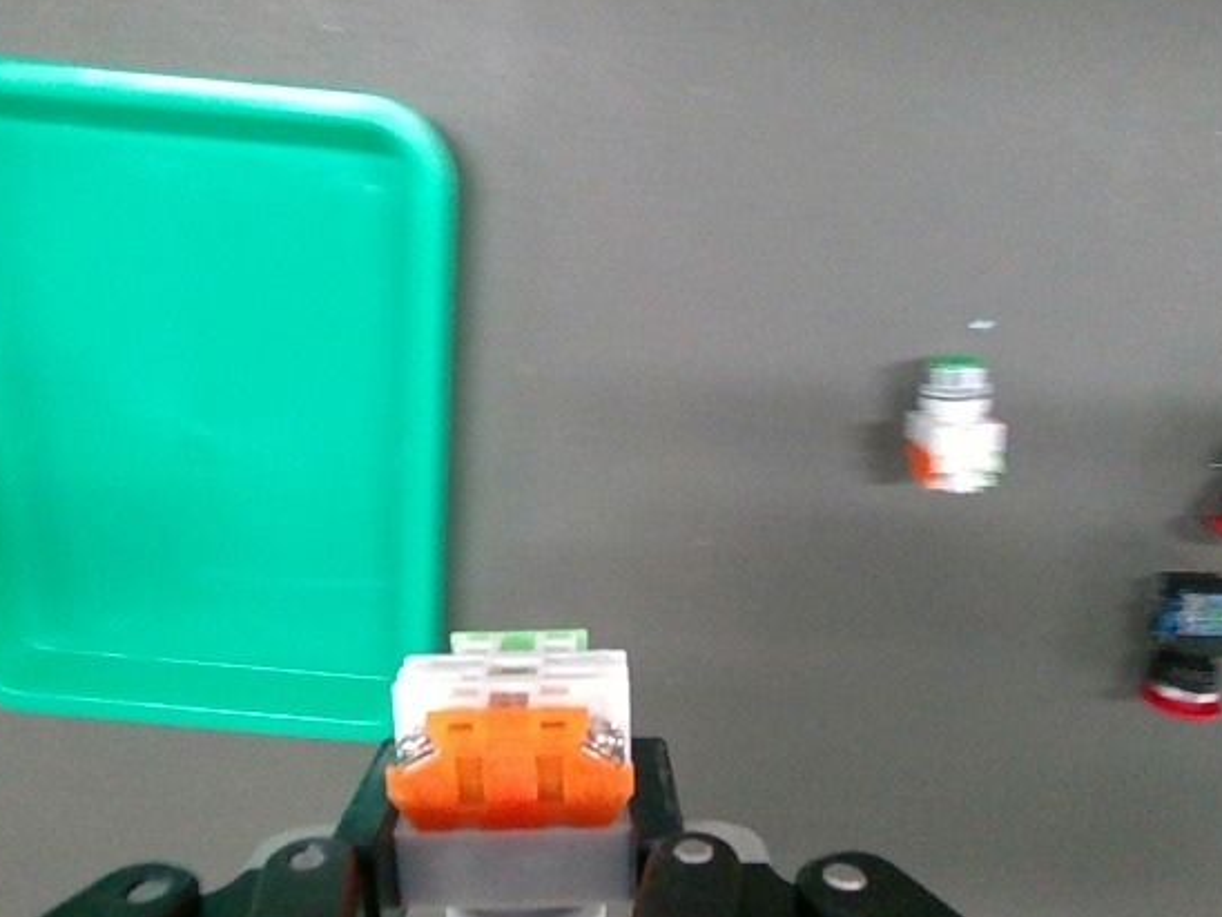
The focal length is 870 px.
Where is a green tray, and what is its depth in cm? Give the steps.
Pixel: (163, 288)
Edges: (138, 718), (160, 76)
Size in pixels = sqrt((160 - 138)^2 + (718 - 76)^2) = 642 px
True size ≈ 32.9 cm
Depth = focal length * true size / size in pixels = 870 * 32.9 / 642 = 44.6 cm
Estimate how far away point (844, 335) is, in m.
0.429
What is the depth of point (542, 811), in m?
0.132
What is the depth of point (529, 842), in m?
0.132
